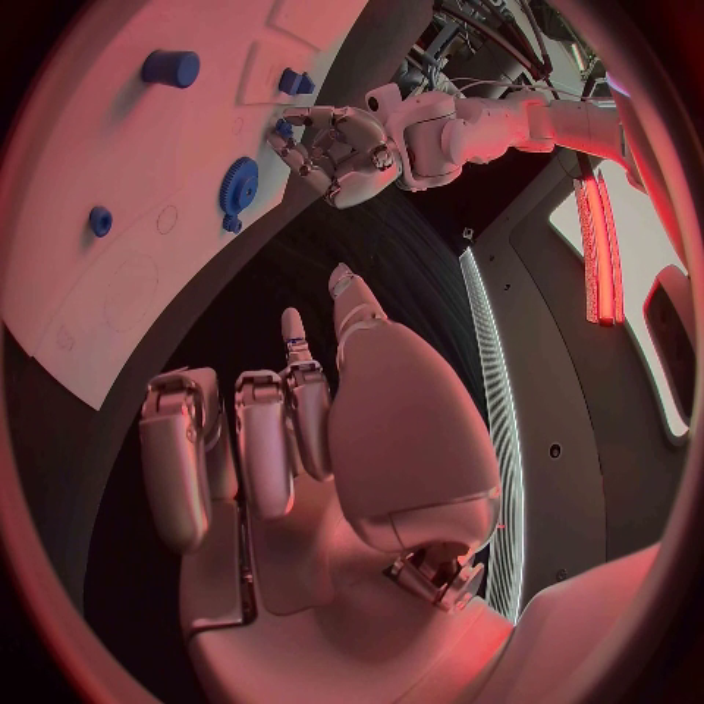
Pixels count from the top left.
Question: Find the depth of the gear @ 238,181.
1) 8.2cm
2) 34.3cm
3) 70.1cm
4) 16.8cm
Answer: 4

Question: Estimate how far from the lens point 248,167 is.
1) 17.0cm
2) 35.8cm
Answer: 1

Question: What's the range from the camera to point 233,210?
1) 18.7cm
2) 11.7cm
Answer: 1

Question: From the camera's point of view, is point 248,166 more than 40cm away?
1) Yes
2) No
Answer: 2

Question: Measure the straight-line distance from the gear @ 238,181 to point 248,167.
1) 11.0cm
2) 3.3cm
3) 1.8cm
4) 6.0cm
Answer: 3

Question: Point 233,210 to point 248,166, how far?
1) 7.9cm
2) 4.4cm
Answer: 2

